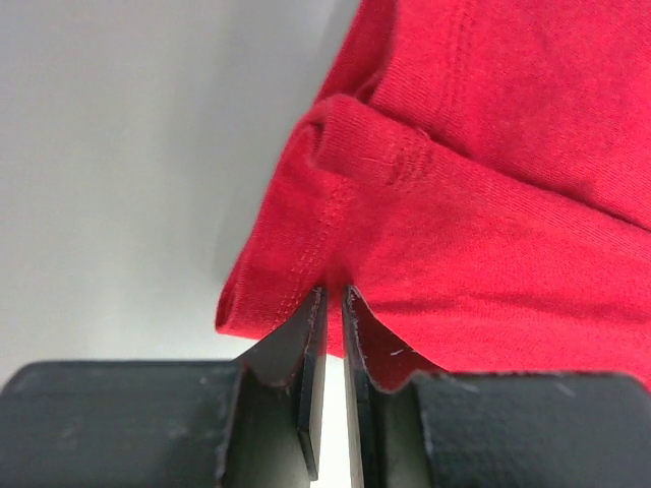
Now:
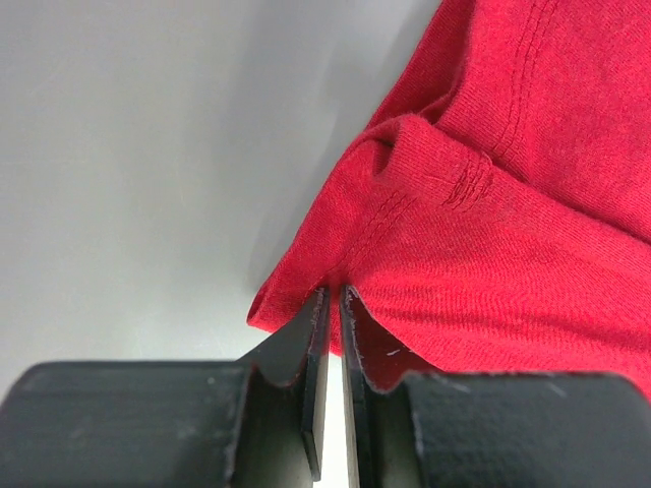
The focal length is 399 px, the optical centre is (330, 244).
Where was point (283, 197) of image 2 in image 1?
[232, 190]
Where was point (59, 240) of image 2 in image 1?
[4, 249]
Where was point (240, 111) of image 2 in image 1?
[177, 103]
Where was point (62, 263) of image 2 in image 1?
[10, 273]
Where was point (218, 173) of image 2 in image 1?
[162, 169]
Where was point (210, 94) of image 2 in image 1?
[144, 87]
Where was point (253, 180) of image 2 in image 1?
[199, 174]
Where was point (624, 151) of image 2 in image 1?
[571, 122]
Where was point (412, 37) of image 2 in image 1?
[347, 15]
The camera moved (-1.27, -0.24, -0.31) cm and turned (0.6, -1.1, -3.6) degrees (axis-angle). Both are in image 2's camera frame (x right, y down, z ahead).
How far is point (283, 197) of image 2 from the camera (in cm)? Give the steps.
Match in image 1: (232, 190)
Lens distortion: small
Corrected for the turn = (232, 190) rotated by (-0.6, 1.1, 3.6) degrees = (244, 189)
Disparity in x = 244 - 283 = -39 px
Pixels from centre = 244 - 330 = -86 px
Depth = (focal length * move right - pixels from centre * move ahead) / disparity = (399 * (-1.27) - (-86) * (-0.31)) / (-39) = (-506.73 - 26.66) / (-39) = -533.39 / (-39) = 13.7 cm
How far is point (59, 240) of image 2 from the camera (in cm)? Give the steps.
Match in image 1: (4, 249)
Lens distortion: small
Corrected for the turn = (4, 249) rotated by (-0.6, 1.1, 3.6) degrees = (17, 233)
Disparity in x = 17 - 59 = -42 px
Pixels from centre = 17 - 330 = -313 px
Depth = (focal length * move right - pixels from centre * move ahead) / disparity = (399 * (-1.27) - (-313) * (-0.31)) / (-42) = (-506.73 - 97.03) / (-42) = -603.76 / (-42) = 14.4 cm
